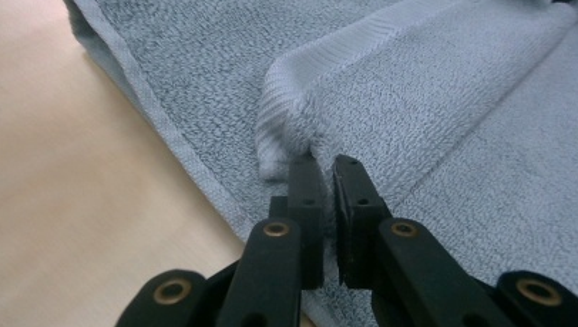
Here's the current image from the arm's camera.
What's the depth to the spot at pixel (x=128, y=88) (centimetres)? 11.2 centimetres
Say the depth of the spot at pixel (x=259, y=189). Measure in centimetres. 10.1 centimetres
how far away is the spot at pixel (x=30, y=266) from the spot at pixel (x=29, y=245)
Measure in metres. 0.007 metres
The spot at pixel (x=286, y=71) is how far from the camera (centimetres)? 13.0 centimetres
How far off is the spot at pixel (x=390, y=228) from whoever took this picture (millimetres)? 69 millimetres
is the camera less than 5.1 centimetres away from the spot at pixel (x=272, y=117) no
